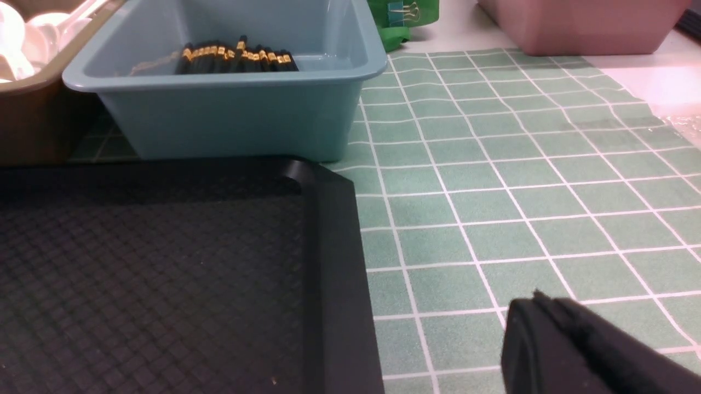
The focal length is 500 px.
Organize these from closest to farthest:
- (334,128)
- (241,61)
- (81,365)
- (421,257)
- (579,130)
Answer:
(81,365)
(421,257)
(334,128)
(579,130)
(241,61)

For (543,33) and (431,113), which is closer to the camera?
(431,113)

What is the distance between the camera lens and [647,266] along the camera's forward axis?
335 mm

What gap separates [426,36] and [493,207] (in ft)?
1.316

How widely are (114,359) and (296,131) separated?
21.0 centimetres

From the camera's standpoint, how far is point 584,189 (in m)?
0.406

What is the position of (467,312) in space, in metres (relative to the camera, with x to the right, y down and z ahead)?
(0.065, 0.065, 0.302)

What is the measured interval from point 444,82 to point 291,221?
0.304 metres

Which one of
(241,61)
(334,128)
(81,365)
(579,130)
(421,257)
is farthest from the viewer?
(241,61)

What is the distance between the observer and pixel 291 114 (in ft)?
1.256

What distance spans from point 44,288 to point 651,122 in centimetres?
53.7

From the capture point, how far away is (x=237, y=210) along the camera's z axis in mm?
373

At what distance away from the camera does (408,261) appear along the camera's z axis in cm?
33.7

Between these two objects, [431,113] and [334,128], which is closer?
[334,128]

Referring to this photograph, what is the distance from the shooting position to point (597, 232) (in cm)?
36.2

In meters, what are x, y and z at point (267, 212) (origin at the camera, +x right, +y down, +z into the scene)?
(-0.070, 0.005, 0.372)

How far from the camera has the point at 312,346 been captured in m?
0.272

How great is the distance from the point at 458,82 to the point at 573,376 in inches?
20.77

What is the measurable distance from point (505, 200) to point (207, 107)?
239 mm

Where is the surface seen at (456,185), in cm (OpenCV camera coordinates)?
(7.9, -1.7, 40.9)

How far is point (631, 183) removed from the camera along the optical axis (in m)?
0.412

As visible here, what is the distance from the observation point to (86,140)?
1.543ft

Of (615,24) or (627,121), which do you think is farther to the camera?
(615,24)
